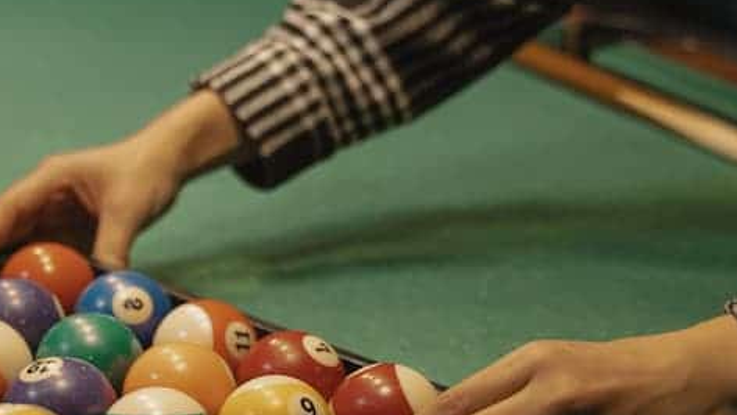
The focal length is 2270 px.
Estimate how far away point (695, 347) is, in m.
1.09
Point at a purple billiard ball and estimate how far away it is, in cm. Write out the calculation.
Position in the image: (66, 392)
Opposite edges: (16, 376), (111, 406)
Apparent span = √((111 − 16)² + (406 − 376)²) = 100 px
True span ≈ 4.9 cm
Depth = focal length × true span ÷ apparent span = 2270 × 4.9 ÷ 100 = 111.2 cm
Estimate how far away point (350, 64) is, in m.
1.49
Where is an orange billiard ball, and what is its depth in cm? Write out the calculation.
Position in the image: (183, 373)
Opposite edges: (133, 365), (233, 383)
Apparent span = √((233 − 133)² + (383 − 365)²) = 102 px
True span ≈ 5.2 cm
Depth = focal length × true span ÷ apparent span = 2270 × 5.2 ÷ 102 = 115.7 cm
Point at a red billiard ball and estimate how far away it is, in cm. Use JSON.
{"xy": [380, 400], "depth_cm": 112.0}
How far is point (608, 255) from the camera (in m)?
1.50
